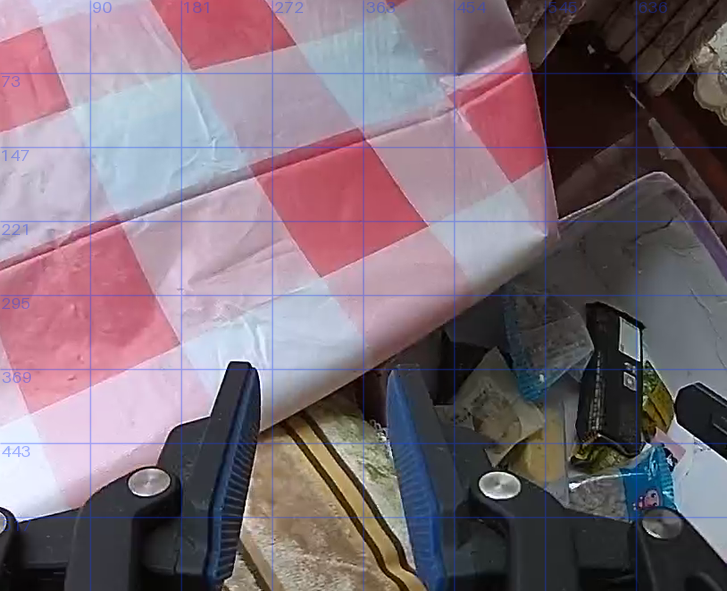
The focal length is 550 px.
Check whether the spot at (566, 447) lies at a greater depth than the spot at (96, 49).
Yes
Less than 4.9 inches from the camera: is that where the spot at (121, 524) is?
Yes
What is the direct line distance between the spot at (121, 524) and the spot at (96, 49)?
8.4 inches
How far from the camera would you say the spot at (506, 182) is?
10.1 inches
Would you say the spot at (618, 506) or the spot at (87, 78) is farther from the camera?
The spot at (618, 506)
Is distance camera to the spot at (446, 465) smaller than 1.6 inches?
No
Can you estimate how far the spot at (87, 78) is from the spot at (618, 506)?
16.3 inches
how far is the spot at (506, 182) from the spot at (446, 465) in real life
7.7 inches
